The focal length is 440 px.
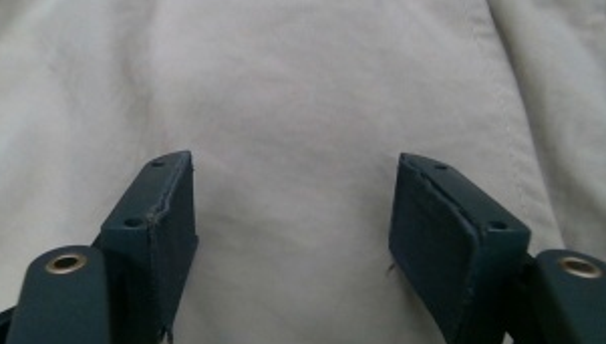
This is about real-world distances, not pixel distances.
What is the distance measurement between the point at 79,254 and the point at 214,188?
0.075m

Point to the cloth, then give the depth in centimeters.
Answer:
(296, 83), 16.3 centimeters

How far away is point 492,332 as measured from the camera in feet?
0.263

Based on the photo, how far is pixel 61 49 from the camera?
159 mm

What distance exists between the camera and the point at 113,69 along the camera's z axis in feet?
0.515

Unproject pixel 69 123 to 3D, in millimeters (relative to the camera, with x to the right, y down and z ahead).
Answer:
(-82, -17, 146)

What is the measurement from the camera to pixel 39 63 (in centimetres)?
15.7

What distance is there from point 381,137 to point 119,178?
0.298 ft

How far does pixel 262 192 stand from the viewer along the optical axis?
5.68 inches

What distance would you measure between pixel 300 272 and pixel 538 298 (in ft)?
0.242

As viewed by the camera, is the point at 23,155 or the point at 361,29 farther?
the point at 361,29

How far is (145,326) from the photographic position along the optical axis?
0.074 meters

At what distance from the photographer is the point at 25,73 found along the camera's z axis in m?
0.156

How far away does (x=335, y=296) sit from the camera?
5.14 inches

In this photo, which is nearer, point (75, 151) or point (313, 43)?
point (75, 151)

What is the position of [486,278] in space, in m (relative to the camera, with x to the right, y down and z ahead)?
(0.030, 0.018, 0.077)

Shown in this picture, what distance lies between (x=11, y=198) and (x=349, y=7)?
5.58 inches

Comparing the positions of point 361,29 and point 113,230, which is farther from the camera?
point 361,29
